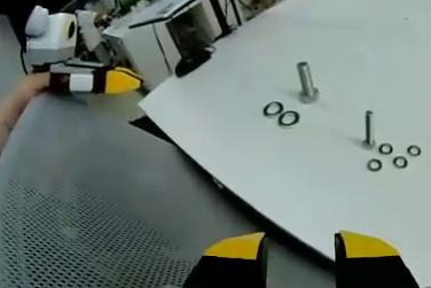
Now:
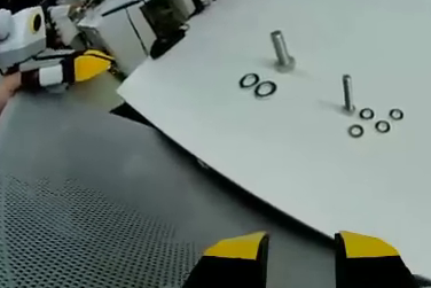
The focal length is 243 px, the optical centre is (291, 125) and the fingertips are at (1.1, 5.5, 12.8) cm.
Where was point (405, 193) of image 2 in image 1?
[417, 227]
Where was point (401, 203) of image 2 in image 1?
[413, 236]
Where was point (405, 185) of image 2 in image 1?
[418, 219]
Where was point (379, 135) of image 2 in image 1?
[397, 170]
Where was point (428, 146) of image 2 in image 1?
out of view
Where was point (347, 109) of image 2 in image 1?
[367, 143]
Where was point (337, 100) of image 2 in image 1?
[358, 134]
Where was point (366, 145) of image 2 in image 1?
[383, 179]
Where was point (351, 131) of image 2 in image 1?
[370, 165]
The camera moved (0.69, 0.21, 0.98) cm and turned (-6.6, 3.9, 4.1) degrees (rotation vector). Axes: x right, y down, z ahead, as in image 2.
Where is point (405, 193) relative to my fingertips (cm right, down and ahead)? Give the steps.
In image 1: (417, 227)
Lens distortion: too large to triangulate
Estimated depth ≈ 23.1 cm
Right of the camera ≈ 12.1 cm
Down from the camera ≈ 7.1 cm
Offset = (right, down, depth) - fingertips = (12.1, 7.1, 23.1) - (1.1, 5.5, 12.8) = (11.0, 1.6, 10.3) cm
Between the fingers? no
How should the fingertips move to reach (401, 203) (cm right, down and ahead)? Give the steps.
In image 1: (413, 236)
Lens distortion: too large to triangulate
Estimated depth ≈ 22.5 cm
Right of the camera ≈ 11.5 cm
Down from the camera ≈ 8.1 cm
Offset = (right, down, depth) - fingertips = (11.5, 8.1, 22.5) - (1.1, 5.5, 12.8) = (10.4, 2.6, 9.7) cm
Between the fingers? no
